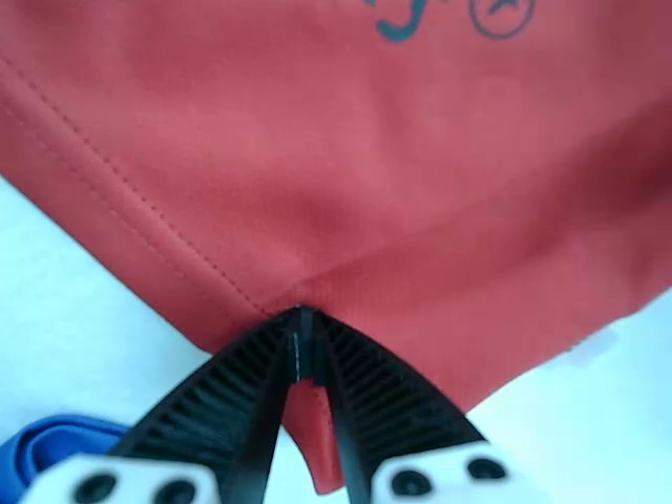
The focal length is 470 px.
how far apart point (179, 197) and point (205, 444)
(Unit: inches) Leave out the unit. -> 2.4
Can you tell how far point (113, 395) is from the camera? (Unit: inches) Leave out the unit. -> 5.4
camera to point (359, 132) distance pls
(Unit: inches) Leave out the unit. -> 4.9
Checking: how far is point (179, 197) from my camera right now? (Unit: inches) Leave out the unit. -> 4.6
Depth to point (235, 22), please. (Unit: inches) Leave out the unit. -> 4.4
